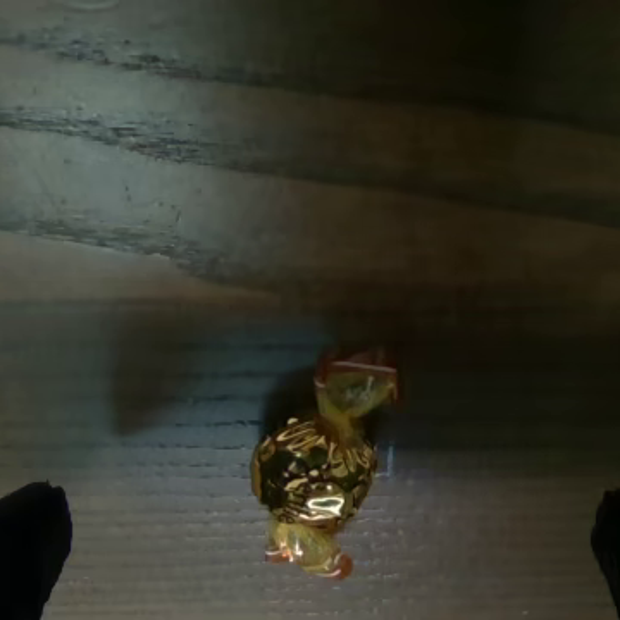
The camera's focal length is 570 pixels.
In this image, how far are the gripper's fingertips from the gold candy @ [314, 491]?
roughly 0.5 centimeters
